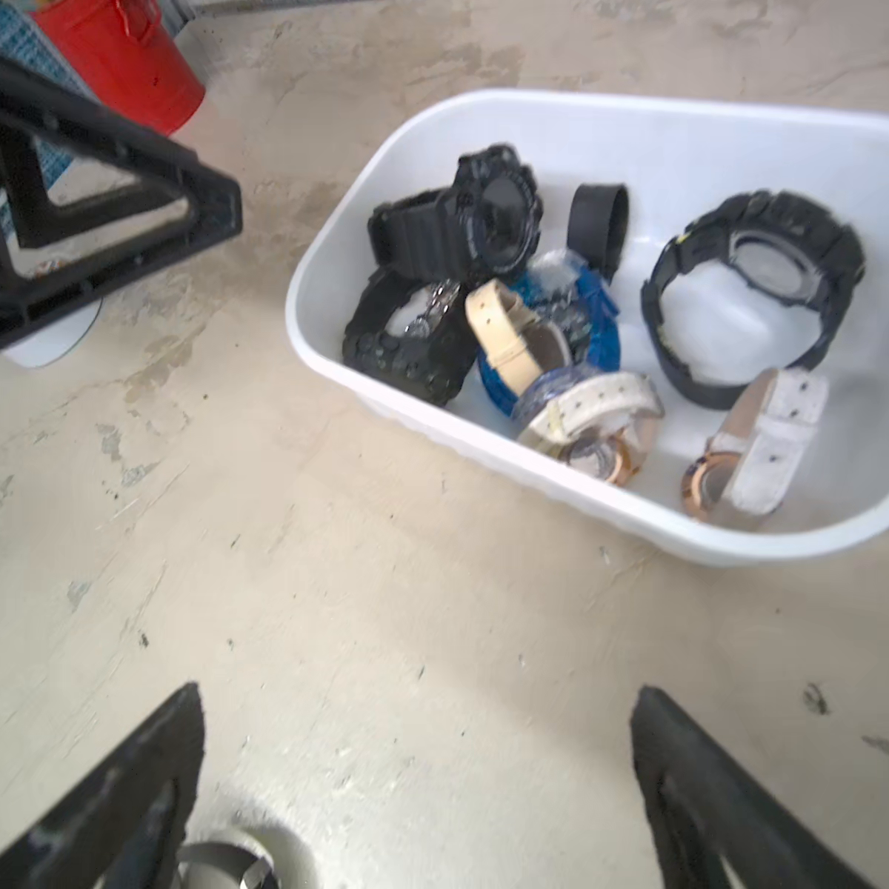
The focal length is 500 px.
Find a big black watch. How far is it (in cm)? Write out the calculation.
Position in the image: (463, 232)
Edge pixels: (397, 271), (536, 188)
Size in pixels = sqrt((536 - 397)**2 + (271 - 188)**2) = 162 px
True size ~ 7.1 cm
Depth = focal length * true size / size in pixels = 500 * 7.1 / 162 = 21.9 cm
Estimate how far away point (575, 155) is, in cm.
25.2
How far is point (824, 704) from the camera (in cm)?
17.2
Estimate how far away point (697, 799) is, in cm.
7.5
